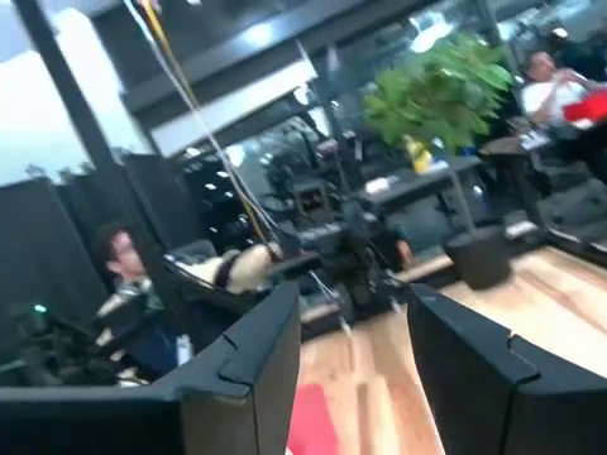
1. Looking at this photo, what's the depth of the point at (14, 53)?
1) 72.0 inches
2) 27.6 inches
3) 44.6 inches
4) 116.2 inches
4
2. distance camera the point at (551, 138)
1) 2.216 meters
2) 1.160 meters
1
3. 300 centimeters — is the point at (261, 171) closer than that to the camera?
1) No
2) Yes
1
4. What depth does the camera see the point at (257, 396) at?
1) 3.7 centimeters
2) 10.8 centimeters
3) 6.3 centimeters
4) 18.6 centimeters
3
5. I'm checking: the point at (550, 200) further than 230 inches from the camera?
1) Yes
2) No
2
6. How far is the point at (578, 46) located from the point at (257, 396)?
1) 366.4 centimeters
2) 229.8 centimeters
1
